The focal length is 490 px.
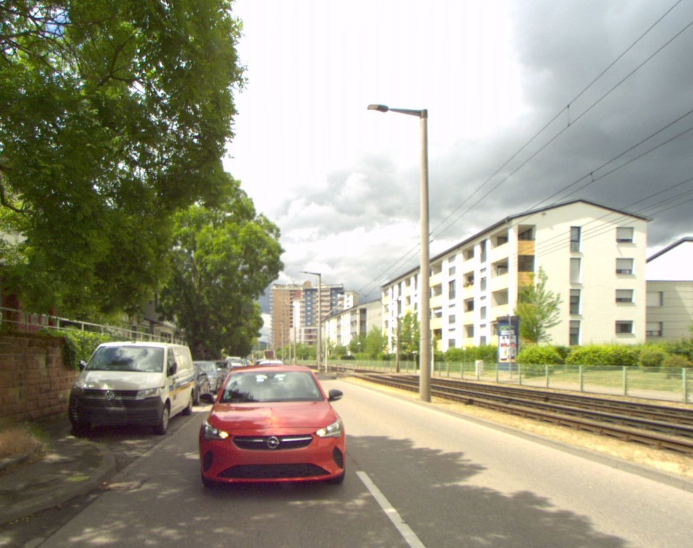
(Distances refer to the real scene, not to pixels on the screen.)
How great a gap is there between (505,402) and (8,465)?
51.5 ft

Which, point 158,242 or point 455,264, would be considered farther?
point 455,264

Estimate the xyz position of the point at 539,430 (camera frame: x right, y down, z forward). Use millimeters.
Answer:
(3732, 3150, 10001)

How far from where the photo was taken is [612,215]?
158ft

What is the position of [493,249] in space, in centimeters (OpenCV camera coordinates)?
(1331, -191, 5025)

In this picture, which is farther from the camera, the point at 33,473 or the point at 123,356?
the point at 123,356

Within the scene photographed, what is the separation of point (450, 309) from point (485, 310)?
28.7 ft

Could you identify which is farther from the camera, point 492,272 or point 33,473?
point 492,272

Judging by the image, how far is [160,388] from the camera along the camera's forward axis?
906 cm

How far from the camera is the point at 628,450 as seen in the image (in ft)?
27.7

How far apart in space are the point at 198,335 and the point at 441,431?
2886 centimetres

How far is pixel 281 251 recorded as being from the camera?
32.5 meters

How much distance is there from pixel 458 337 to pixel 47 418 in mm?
50980

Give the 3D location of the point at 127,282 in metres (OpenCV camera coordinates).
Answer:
(-3.52, 0.12, 7.50)

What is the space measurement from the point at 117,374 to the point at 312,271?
39.1 metres

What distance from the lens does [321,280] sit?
48.2m

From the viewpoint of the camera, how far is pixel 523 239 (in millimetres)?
46363

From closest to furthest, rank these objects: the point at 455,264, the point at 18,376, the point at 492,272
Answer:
the point at 18,376 < the point at 492,272 < the point at 455,264

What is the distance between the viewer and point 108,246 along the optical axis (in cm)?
571

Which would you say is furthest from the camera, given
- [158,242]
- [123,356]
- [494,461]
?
[123,356]

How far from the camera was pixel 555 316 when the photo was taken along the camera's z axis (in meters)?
45.8

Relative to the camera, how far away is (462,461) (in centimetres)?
713

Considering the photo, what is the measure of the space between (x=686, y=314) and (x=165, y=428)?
5235cm
